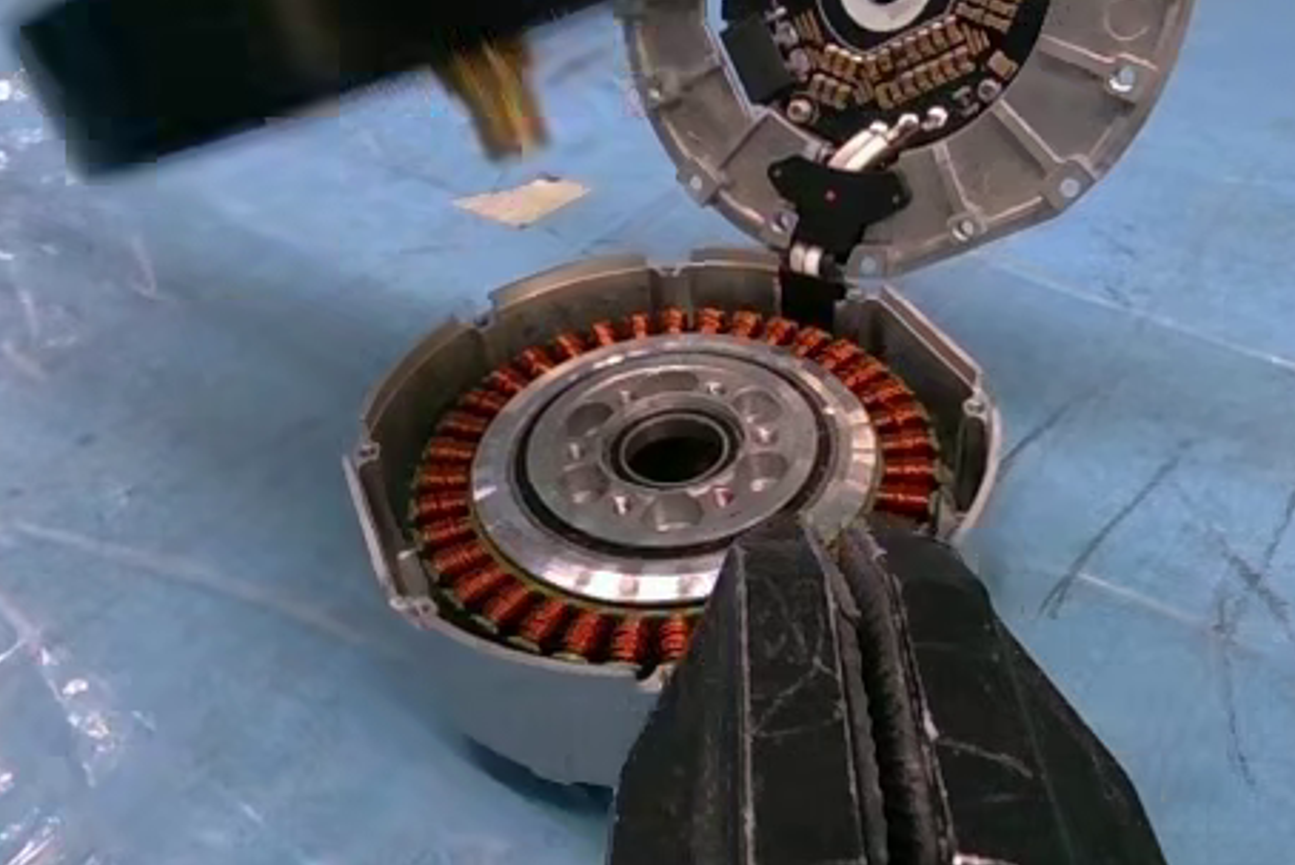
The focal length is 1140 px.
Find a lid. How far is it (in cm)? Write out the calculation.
Position in the image: (994, 7)
Opposite edges: (626, 14), (1188, 14)
Size in the image = 1188 − 626 = 562 px
Physical size ≈ 9.0 cm
Distance = focal length × physical size / size in the image = 1140 × 9.0 / 562 = 18.3 cm
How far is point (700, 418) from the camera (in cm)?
17.4
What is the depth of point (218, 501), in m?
0.213
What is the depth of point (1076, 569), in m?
0.181
